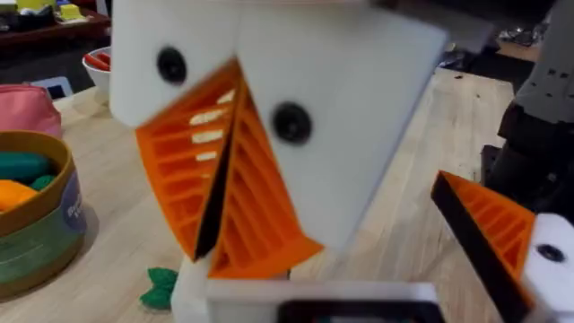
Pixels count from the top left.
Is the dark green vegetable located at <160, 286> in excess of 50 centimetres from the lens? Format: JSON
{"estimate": false}

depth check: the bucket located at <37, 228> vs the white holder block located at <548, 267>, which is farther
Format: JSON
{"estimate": "bucket"}

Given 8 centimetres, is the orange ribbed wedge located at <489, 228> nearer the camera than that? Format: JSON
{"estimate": false}

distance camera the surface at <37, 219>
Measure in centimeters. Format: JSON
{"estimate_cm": 26.2}

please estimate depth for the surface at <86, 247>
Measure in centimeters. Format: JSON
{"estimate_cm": 33.7}

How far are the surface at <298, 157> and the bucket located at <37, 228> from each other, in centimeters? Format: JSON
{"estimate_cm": 27.3}

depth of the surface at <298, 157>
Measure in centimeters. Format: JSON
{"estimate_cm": 9.1}

